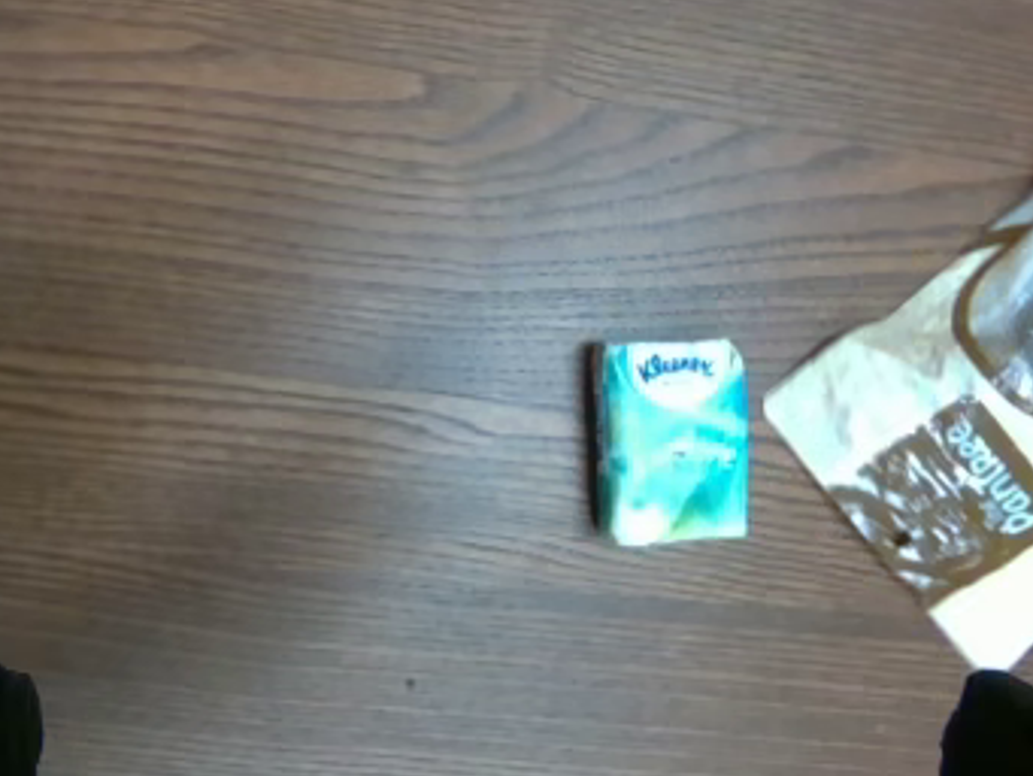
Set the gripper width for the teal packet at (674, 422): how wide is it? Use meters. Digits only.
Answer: 0.054
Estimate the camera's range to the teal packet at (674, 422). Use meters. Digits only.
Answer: 0.356
